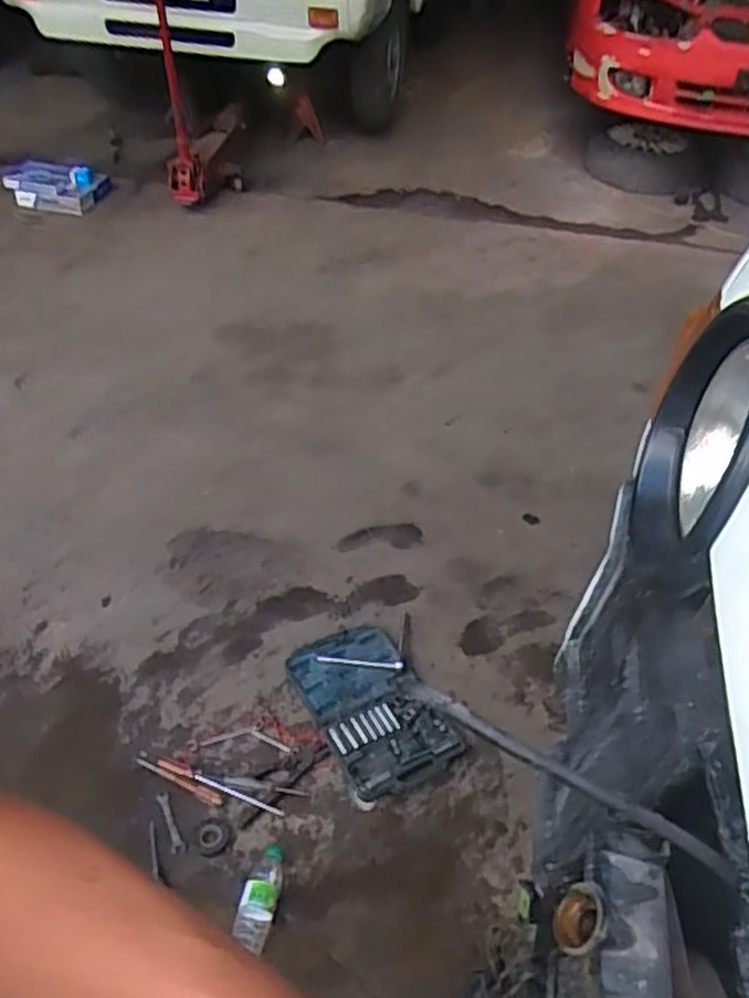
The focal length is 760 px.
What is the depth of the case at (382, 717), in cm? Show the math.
Edge pixels: (337, 632), (419, 786)
Actual size across the view ≈ 37.2 cm
Size in pixels = √((419 - 337)² + (786 - 632)²) = 174 px
Depth = focal length × actual size / size in pixels = 760 × 37.2 / 174 = 162.5 cm
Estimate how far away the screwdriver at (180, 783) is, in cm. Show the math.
Edge pixels: (138, 756), (221, 805)
Actual size across the view ≈ 18.9 cm
Size in pixels = √((221 - 138)² + (805 - 756)²) = 96 px
Depth = focal length × actual size / size in pixels = 760 × 18.9 / 96 = 149.6 cm
